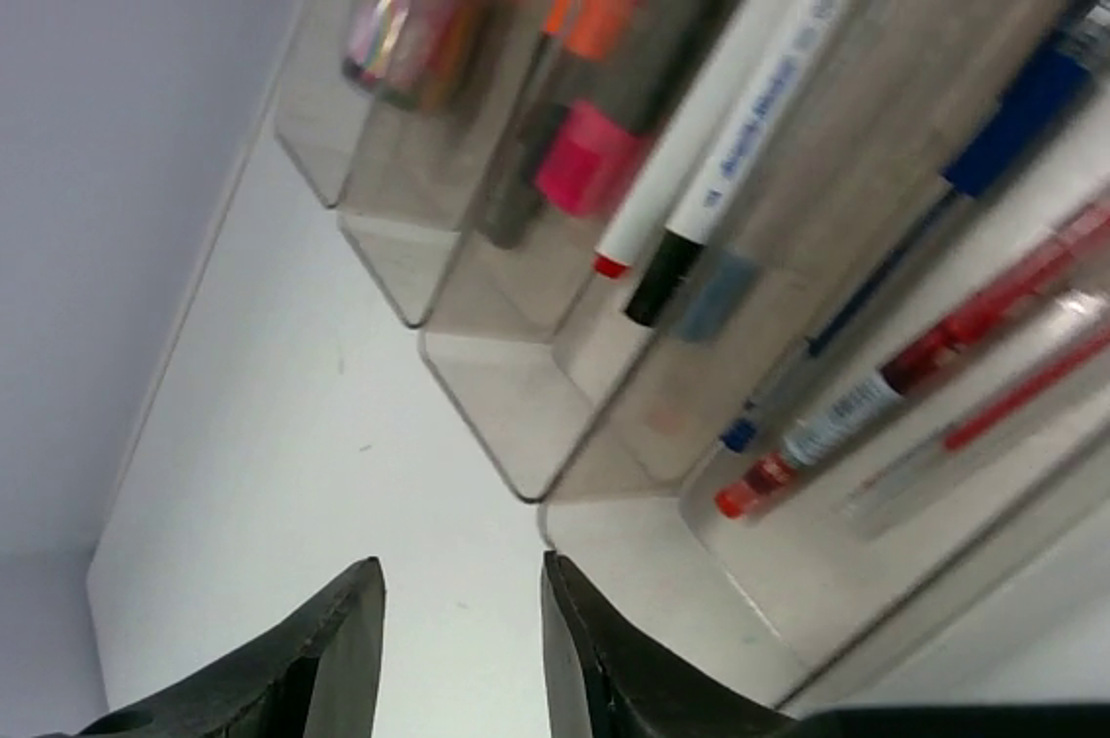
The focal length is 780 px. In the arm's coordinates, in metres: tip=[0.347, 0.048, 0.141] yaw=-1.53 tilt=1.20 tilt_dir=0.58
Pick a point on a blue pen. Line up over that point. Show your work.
Blue pen: pixel (1064, 67)
Going straight down, the gripper lands at: (790, 552)
Gap right in the image ≈ 0.071 m
Gap up in the image ≈ 0.103 m
Image right, in the arm's axes = (cos(yaw), sin(yaw)) = (cos(-1.53), sin(-1.53)) = (0.041, -0.999)
Image up, in the arm's axes = (-sin(yaw), cos(yaw)) = (0.999, 0.041)
Move = gap right × image right + gap up × image up = 0.071 × (0.041, -0.999) + 0.103 × (0.999, 0.041) = (0.106, -0.067) m
New position = tip + move = (0.347, 0.048) + (0.106, -0.067) = (0.453, -0.019) m
Distance to move = √(0.106² + (-0.067)²) = 0.125 m
Lined up before the move (within 0.02 m)? 0.125 ≥ 0.02, so no
